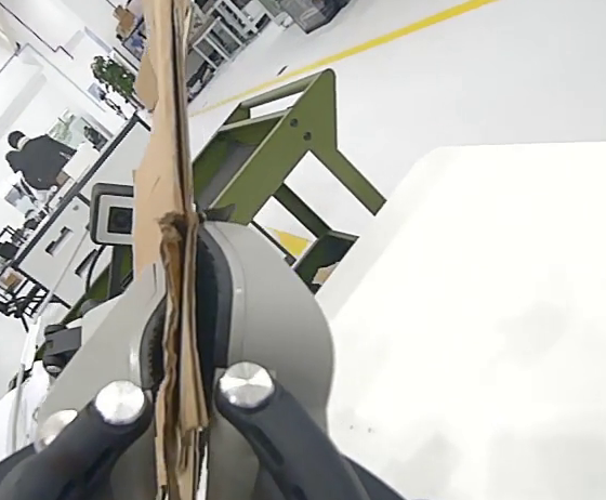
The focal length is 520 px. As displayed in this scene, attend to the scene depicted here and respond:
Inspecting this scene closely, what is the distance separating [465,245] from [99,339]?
1.713 ft

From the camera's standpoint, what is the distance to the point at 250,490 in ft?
0.28

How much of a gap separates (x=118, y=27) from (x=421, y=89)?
406.2cm

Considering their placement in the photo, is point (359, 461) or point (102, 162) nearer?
point (359, 461)

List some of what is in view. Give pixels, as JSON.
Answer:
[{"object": "carton", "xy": [165, 67]}]

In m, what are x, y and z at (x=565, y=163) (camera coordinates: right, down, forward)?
(0.245, -0.082, 0.547)

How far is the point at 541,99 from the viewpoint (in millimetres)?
1852

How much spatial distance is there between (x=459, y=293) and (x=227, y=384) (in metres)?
0.48

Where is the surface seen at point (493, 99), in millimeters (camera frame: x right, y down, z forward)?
(679, -556, 2072)

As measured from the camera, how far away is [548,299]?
1.523 feet

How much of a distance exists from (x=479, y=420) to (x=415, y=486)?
0.244 ft

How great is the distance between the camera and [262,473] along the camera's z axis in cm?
8.1

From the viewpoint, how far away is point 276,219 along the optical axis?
7.745ft

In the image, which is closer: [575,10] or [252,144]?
[252,144]

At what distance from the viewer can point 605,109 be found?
1.60 m

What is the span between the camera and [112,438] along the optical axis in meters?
0.07

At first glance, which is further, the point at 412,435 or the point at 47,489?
the point at 412,435

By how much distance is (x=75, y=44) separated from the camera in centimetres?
593.9
